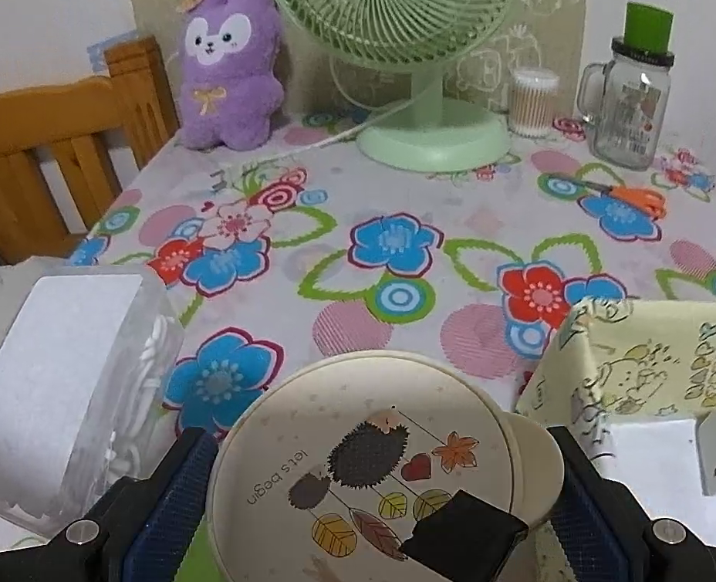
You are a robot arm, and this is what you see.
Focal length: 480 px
Q1. Give the 3D distance separating pixel x=672, y=9 and pixel x=231, y=176.
[1] 5.4 inches
[2] 23.8 inches
[3] 11.3 inches
[4] 50.1 inches
A1. 2

Q2. Find the real distance, not the image one, between pixel x=690, y=393 and pixel x=601, y=150.
[1] 14.1 inches
[2] 7.8 inches
A2. 1

Q3. is pixel x=82, y=507 closer than 2 inches to the camera
[1] Yes
[2] No
A3. 2

